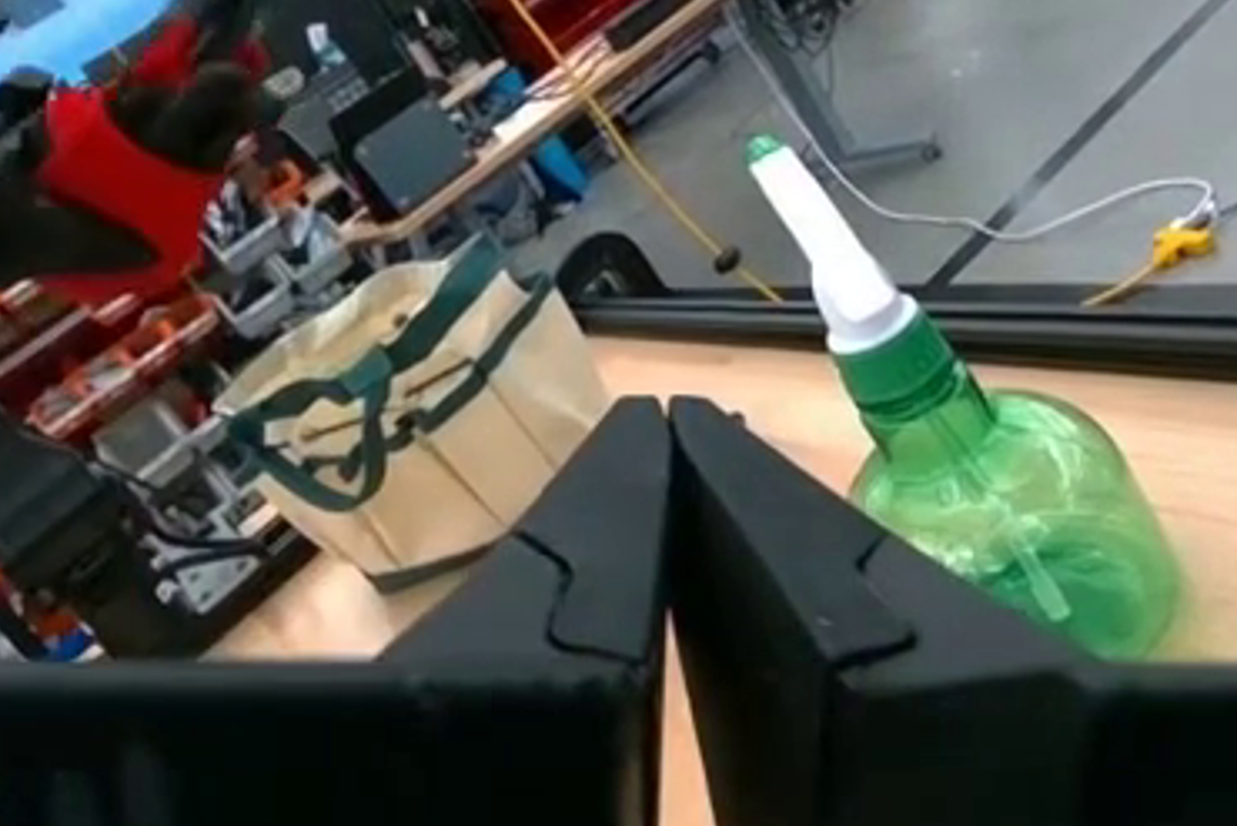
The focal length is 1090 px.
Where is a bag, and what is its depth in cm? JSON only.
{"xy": [422, 402], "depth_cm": 53.6}
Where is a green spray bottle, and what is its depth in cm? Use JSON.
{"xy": [994, 479], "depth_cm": 30.7}
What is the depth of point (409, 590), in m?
0.620
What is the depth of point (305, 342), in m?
0.675
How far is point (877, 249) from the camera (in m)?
2.864
